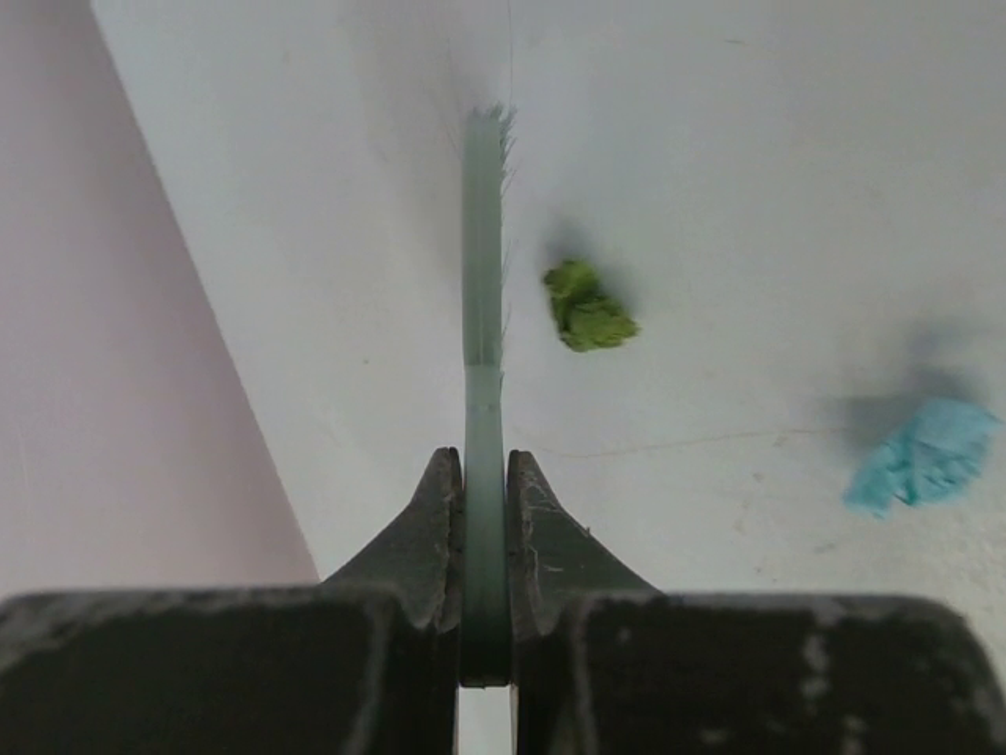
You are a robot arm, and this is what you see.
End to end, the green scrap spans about 4 centimeters.
